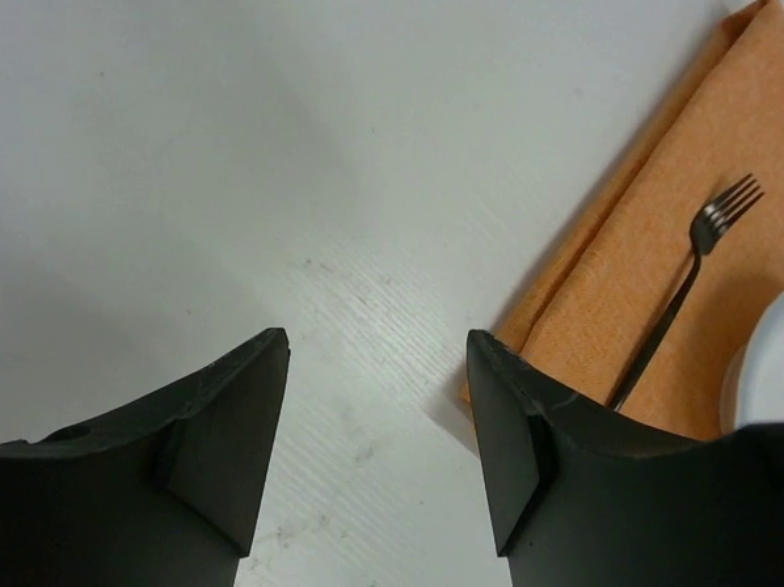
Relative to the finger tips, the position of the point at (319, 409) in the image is lower.
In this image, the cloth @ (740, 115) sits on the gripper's right.
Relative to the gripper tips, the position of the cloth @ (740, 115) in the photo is higher.
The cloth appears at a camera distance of 34 cm.
